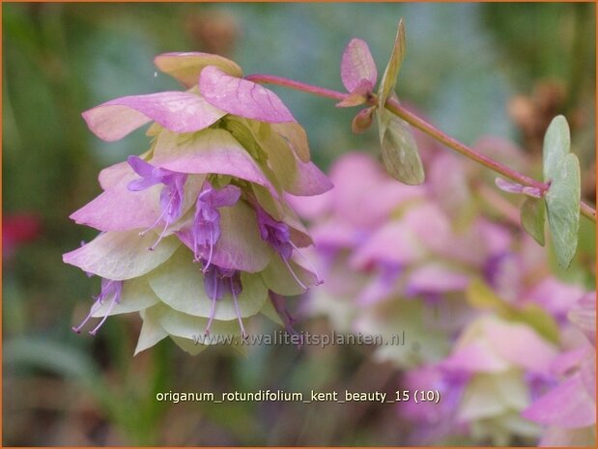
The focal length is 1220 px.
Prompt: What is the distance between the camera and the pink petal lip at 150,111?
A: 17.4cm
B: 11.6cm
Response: A

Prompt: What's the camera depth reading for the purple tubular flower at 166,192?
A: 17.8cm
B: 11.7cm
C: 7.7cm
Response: A

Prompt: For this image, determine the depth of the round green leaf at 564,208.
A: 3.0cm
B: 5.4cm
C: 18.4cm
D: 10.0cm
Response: C

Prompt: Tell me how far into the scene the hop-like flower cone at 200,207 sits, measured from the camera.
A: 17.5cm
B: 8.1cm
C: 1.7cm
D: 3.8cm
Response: A

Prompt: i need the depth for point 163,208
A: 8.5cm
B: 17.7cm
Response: B

